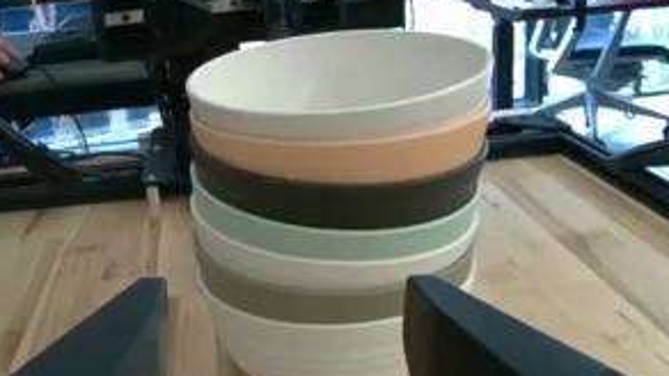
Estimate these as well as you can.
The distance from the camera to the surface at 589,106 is 3.906 m.
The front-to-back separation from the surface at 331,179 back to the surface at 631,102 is 3.517 m.
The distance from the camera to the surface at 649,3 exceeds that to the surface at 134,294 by 2.470 m.
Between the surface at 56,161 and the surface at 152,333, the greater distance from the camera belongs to the surface at 56,161.
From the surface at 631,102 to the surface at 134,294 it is 4.007 m.
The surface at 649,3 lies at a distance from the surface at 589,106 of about 1.374 m.
